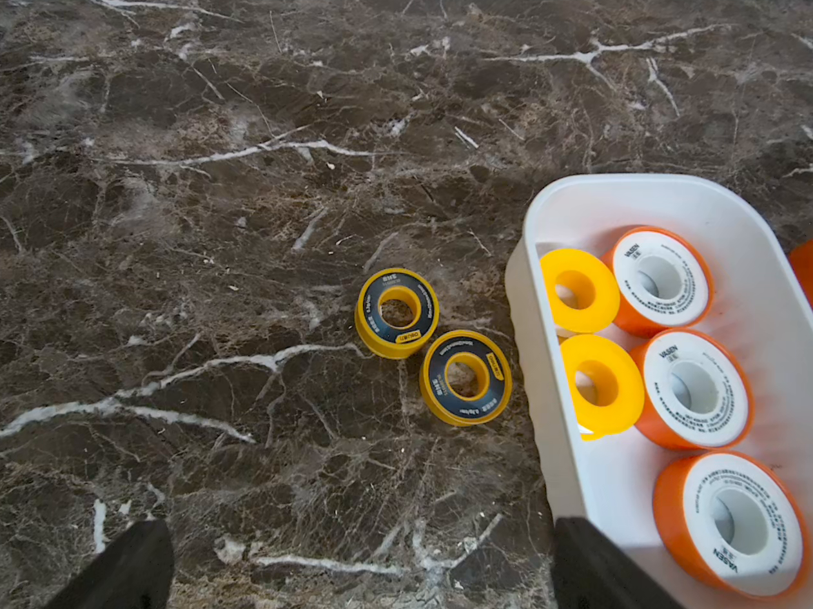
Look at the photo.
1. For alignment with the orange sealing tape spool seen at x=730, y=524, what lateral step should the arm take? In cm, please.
22.4 cm right.
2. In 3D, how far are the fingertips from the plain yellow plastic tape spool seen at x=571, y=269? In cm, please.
Approximately 25.7 cm.
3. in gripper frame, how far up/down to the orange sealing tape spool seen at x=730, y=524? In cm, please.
14.6 cm down.
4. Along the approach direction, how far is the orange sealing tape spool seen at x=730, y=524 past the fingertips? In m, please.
Approximately 0.111 m.
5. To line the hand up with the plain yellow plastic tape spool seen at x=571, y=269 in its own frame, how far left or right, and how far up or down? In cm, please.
14.6 cm right; 3.2 cm down.
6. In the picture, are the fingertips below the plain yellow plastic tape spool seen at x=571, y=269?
Yes.
